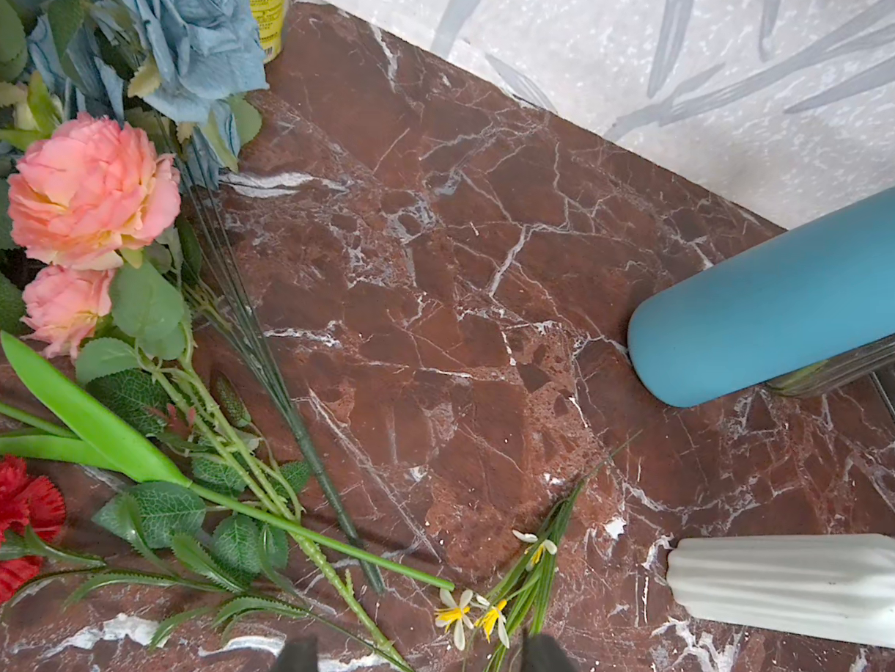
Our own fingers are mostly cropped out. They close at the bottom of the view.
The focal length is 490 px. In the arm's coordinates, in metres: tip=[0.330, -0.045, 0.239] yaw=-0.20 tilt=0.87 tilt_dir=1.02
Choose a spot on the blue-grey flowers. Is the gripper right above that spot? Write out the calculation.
Blue-grey flowers: at (177, 27)
Where the gripper would land: (284, 596)
Gap right in the image ≈ -0.079 m
Gap up in the image ≈ 0.225 m
Image right, in the arm's axes = (cos(yaw), sin(yaw)) = (cos(-0.20), sin(-0.20)) = (0.980, -0.199)
Image up, in the arm's axes = (-sin(yaw), cos(yaw)) = (0.199, 0.980)
Move = gap right × image right + gap up × image up = -0.079 × (0.980, -0.199) + 0.225 × (0.199, 0.980) = (-0.033, 0.236) m
New position = tip + move = (0.330, -0.045) + (-0.033, 0.236) = (0.297, 0.191) m
Length of the move = √((-0.033)² + 0.236²) = 0.238 m
Lined up (within 0.02 m)? 0.238 ≥ 0.02, so no
